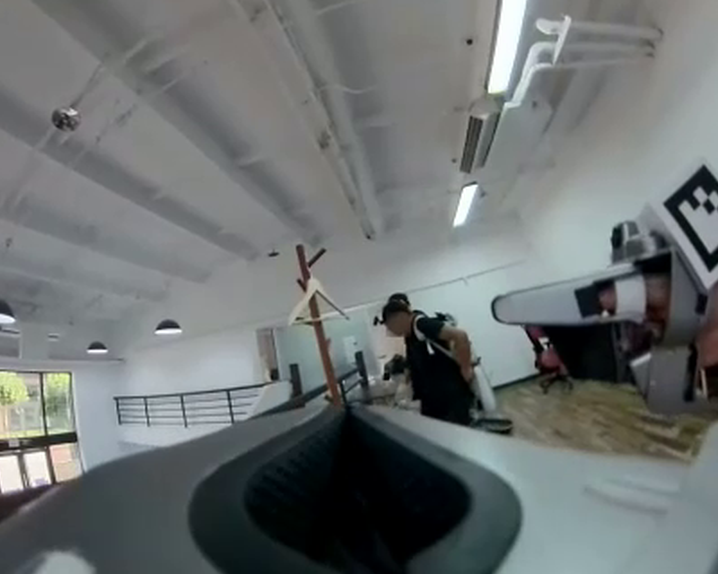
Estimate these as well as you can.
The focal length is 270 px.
I want to know how far point (155, 182) is from the camera. Roughly is fine.
=> roughly 2.8 metres
Point (194, 330) or point (341, 180), farther from camera?
=> point (194, 330)
How do point (447, 191) and point (492, 147) compare, which is closer to the camera?
=> point (492, 147)
